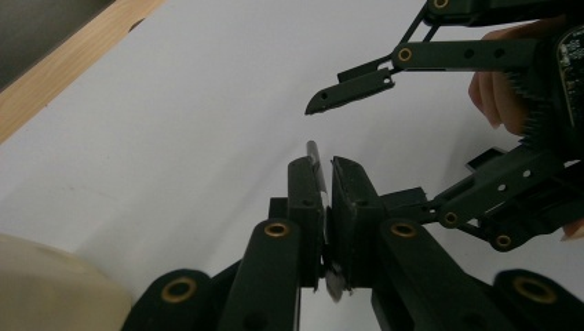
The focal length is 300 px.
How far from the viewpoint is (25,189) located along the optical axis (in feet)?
0.825

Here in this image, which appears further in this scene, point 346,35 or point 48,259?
point 346,35

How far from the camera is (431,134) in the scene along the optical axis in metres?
0.243

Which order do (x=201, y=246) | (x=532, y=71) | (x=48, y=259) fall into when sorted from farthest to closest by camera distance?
(x=201, y=246) > (x=48, y=259) > (x=532, y=71)

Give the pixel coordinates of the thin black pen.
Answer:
(314, 156)

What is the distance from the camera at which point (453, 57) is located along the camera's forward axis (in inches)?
4.44

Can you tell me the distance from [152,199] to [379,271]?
0.210 m

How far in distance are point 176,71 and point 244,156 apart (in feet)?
0.420

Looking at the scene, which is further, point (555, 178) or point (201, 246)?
point (201, 246)

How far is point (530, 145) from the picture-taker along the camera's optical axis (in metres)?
0.122

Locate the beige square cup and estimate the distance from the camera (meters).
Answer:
(55,290), 0.139 meters

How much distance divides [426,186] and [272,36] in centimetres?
21.4

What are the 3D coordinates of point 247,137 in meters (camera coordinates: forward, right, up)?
(0.257, -0.038, 0.024)

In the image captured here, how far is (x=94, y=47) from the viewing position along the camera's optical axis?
357 mm

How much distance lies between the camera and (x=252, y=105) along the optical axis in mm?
273

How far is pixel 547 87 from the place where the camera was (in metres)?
0.112

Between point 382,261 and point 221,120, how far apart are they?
0.224 meters

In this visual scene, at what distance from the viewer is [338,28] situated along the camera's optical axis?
31.1 cm

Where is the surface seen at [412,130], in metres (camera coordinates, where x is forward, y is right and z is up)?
(0.247, 0.101, 0.029)
